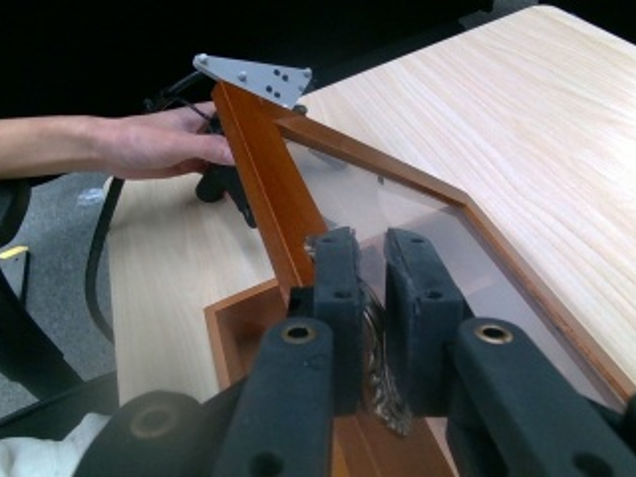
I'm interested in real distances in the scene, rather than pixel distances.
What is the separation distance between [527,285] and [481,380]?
0.817ft

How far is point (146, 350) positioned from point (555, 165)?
386 mm

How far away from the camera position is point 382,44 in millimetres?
1218

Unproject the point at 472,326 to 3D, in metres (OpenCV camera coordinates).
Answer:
(0.026, 0.015, 0.073)

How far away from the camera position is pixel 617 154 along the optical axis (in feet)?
1.227

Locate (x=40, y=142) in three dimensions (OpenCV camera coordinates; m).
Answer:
(-0.223, -0.078, 0.352)

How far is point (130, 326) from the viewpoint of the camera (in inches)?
14.49

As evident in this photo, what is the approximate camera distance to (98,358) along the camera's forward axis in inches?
46.11

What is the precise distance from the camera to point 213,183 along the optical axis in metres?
0.423

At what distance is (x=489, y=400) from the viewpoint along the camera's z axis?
0.060m

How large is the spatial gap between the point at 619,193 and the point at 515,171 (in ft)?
0.272

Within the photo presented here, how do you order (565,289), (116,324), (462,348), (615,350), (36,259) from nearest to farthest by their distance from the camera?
(462,348), (615,350), (565,289), (116,324), (36,259)

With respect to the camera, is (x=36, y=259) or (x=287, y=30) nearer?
(x=287, y=30)

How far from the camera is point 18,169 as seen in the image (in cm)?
36.0

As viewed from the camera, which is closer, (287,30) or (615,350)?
(615,350)

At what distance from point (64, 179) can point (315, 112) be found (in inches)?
61.71

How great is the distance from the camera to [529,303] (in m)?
0.277
